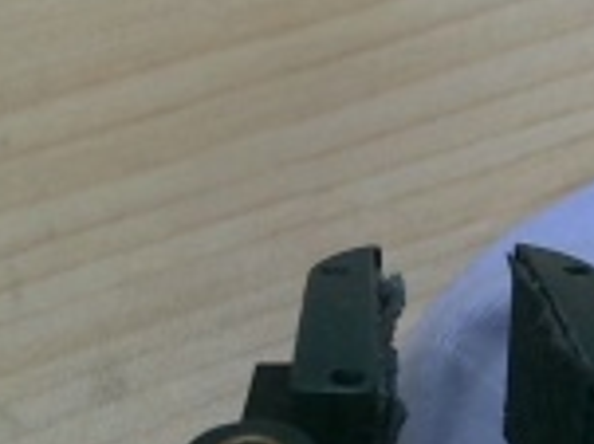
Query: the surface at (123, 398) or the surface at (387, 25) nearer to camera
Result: the surface at (123, 398)
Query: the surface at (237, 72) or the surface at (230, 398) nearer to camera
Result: the surface at (230, 398)
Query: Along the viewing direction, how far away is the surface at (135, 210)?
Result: 152 millimeters
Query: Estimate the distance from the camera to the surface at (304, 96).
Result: 162 millimeters
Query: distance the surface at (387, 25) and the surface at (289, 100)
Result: 26 millimeters
